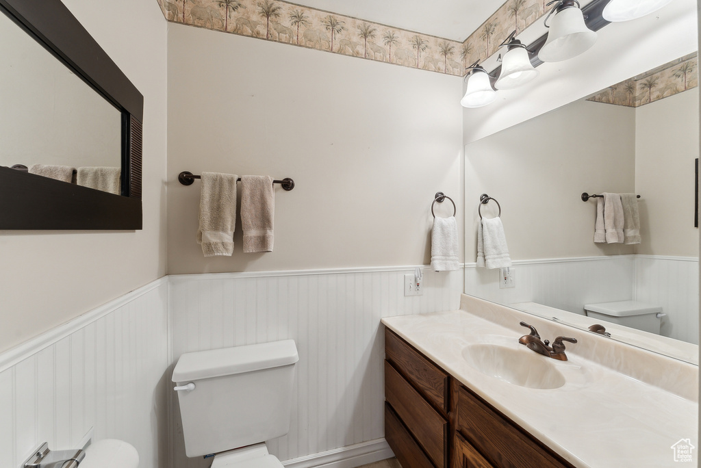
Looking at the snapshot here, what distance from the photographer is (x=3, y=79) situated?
44 centimetres

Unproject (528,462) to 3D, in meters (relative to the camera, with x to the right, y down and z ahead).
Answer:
(0.45, 0.58, 0.74)

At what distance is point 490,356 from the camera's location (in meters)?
1.26

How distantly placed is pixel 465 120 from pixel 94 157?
1759mm

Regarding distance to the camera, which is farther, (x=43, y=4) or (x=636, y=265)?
(x=636, y=265)

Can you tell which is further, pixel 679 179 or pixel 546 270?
pixel 546 270

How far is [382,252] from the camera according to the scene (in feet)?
5.31

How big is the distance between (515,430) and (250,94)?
1.65m

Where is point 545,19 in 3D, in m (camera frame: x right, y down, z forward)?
(0.83, -0.92, 1.24)

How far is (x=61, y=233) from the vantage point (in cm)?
60

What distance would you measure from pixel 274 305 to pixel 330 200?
23.6 inches

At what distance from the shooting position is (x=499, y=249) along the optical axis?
5.22 feet

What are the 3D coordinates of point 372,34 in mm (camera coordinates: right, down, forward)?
(118, -1091, 1585)

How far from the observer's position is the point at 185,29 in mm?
1318

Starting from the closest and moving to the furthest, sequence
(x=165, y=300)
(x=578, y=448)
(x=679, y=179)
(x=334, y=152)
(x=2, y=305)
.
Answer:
(x=2, y=305) < (x=578, y=448) < (x=679, y=179) < (x=165, y=300) < (x=334, y=152)

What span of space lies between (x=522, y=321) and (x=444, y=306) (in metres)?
0.44

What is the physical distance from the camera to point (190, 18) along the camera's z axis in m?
1.32

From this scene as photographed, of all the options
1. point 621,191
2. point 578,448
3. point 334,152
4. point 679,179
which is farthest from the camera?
point 334,152

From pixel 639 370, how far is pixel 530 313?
0.43 m

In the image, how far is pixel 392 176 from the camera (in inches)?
64.1

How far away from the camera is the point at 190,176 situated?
1295 mm

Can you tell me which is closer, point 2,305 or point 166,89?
point 2,305

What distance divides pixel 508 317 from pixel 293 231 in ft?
3.79
